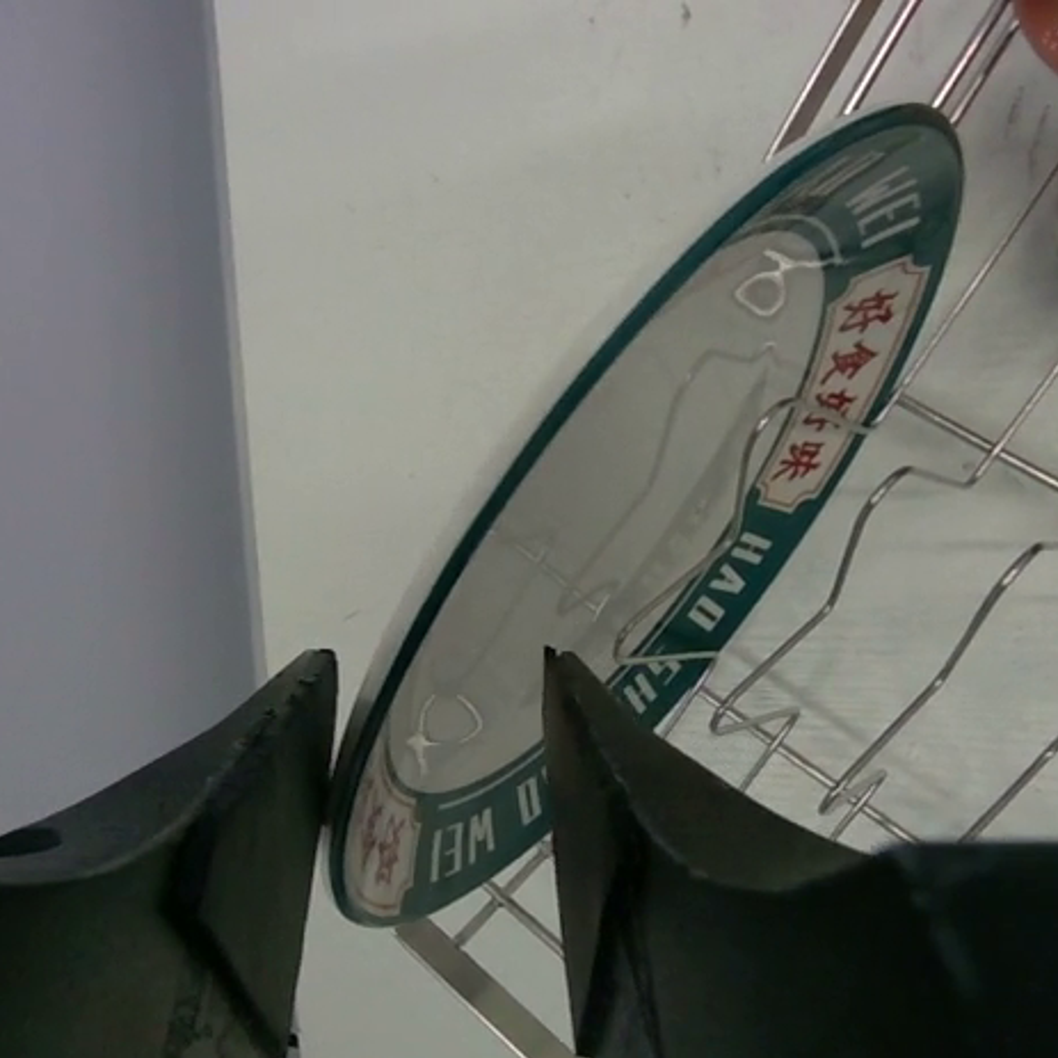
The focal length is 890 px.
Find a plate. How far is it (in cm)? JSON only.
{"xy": [629, 535], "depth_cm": 20.7}
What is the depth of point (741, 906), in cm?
4.3
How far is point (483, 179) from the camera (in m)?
0.327
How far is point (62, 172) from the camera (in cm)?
36.1
